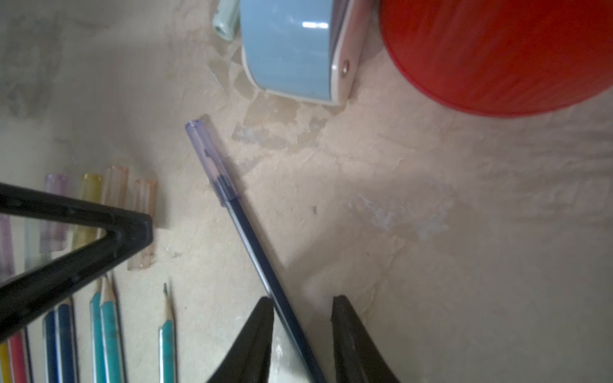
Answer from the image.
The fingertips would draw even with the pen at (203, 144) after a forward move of 0.056 m.
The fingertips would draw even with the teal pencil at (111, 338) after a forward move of 0.012 m.
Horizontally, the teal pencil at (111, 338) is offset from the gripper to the left.
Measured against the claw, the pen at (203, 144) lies left.
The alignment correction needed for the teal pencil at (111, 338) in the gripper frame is 0.111 m left and 0.039 m down.
